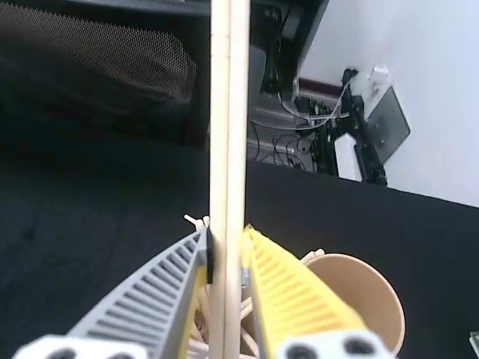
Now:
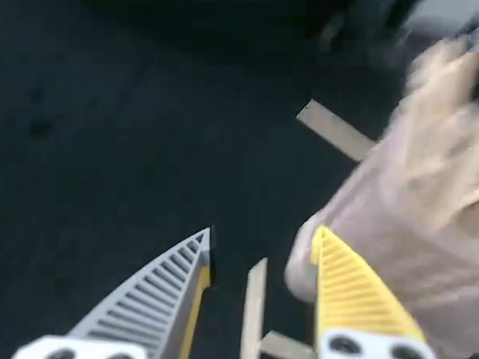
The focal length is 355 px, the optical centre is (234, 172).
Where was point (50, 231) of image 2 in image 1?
out of view
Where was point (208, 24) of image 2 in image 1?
[98, 173]
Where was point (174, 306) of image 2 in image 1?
on the gripper
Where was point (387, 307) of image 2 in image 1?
on the gripper
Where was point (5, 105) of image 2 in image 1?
out of view
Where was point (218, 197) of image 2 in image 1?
hidden
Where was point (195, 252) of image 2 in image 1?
on the gripper
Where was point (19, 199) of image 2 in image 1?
out of view
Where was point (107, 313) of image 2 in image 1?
on the gripper
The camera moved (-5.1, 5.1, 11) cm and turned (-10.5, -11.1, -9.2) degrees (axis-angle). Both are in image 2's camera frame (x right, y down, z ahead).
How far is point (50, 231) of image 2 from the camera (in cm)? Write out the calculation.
In image 1: out of view, so can't triangulate
Estimated depth ~ 26.5 cm
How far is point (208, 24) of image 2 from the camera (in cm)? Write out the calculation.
In image 1: (98, 173)
Lens distortion: small
Without the rotation = (98, 173) rotated by (10.5, 11.1, 9.2) degrees = (177, 93)
Disparity in y = 93 - 24 = 69 px
Pixels from centre = 93 - 172 = -79 px
Depth = (focal length * move down - pixels from centre * move ahead) / disparity = (355 * 5.1 - (-79) * 11) / 69 = (1810.5 - (-869)) / 69 = 2679.5 / 69 = 38.8 cm
